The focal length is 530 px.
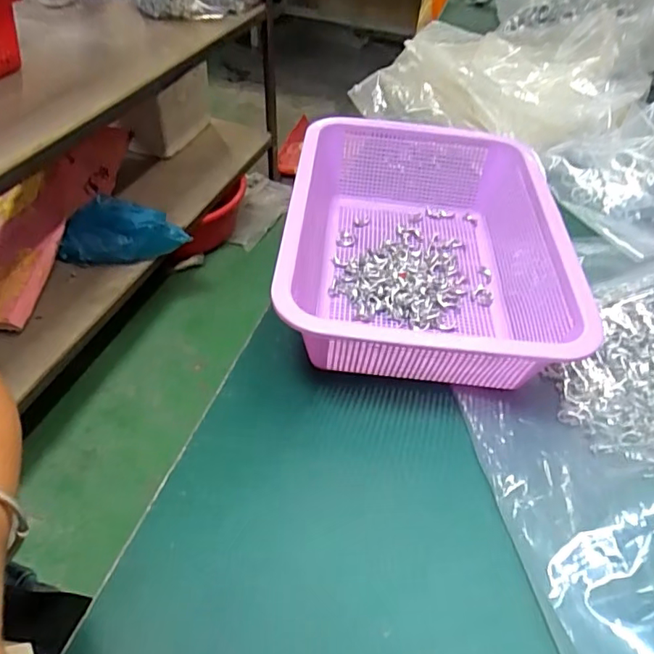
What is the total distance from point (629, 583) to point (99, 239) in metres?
1.183

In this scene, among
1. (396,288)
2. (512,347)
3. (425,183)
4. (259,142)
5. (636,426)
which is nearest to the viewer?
(512,347)

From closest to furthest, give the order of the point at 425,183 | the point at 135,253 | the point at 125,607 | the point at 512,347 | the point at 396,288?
the point at 125,607
the point at 512,347
the point at 396,288
the point at 425,183
the point at 135,253

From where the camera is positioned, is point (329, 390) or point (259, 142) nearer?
point (329, 390)

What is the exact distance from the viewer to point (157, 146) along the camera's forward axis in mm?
1503

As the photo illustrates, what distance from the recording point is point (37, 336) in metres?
1.106

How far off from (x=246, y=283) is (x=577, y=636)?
4.316 ft

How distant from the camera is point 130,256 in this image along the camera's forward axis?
1.229 meters

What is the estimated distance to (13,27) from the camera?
1094 mm

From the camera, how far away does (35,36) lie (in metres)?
1.124

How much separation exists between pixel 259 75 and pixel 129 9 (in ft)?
3.127

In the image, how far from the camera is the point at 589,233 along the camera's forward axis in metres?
0.550

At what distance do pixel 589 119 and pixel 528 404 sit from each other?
404mm

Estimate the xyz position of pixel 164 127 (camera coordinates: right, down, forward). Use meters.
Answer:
(-0.443, -0.544, 1.462)

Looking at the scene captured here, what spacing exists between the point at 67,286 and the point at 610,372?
1.121 metres

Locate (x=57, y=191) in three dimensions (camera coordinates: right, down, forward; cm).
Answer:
(-69.1, -34.7, 137.3)

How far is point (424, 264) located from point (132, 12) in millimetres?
1143

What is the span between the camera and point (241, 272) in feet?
5.033

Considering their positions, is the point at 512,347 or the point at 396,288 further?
the point at 396,288

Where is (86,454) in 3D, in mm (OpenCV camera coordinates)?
(-515, 273, 1146)

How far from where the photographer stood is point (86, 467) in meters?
1.125

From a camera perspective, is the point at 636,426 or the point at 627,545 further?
the point at 636,426

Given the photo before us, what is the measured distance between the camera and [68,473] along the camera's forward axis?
1.107 meters
